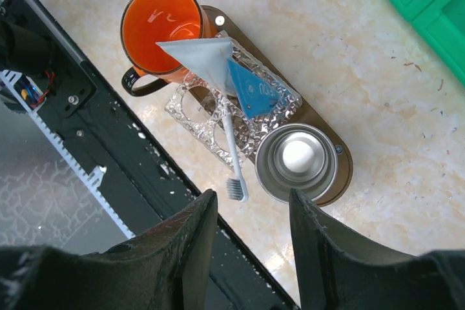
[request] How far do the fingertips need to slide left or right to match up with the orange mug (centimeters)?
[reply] To be in line with the orange mug, the fingertips should slide 11.0cm to the left.
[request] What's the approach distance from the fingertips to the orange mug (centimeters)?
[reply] Moving straight along its axis, the tool tip reaches the level of the orange mug after 23.6cm.
